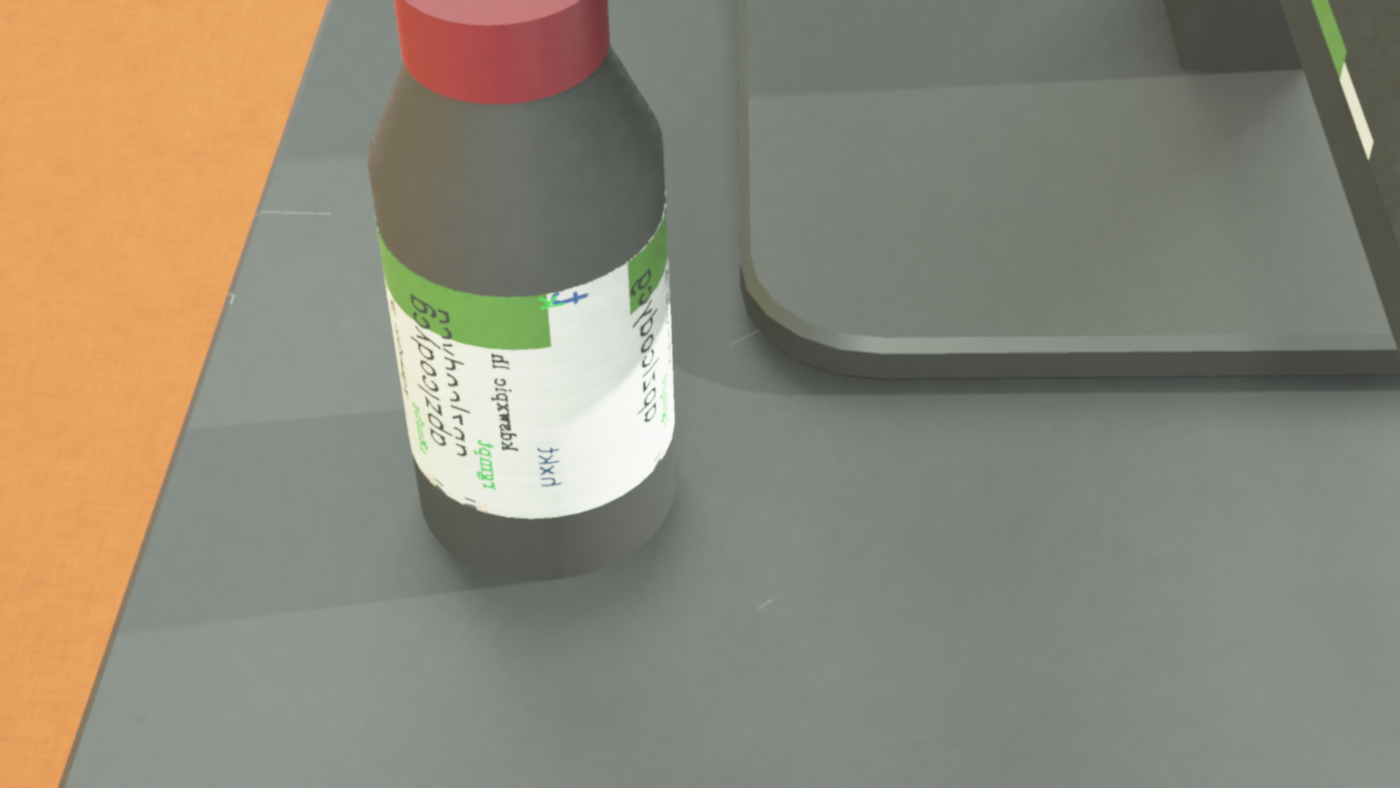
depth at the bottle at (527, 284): 12.3 inches.
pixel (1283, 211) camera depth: 16.0 inches.
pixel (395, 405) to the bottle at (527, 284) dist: 3.3 inches.
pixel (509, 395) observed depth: 12.9 inches.
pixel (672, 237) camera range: 16.6 inches.
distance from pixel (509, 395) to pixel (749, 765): 2.6 inches.
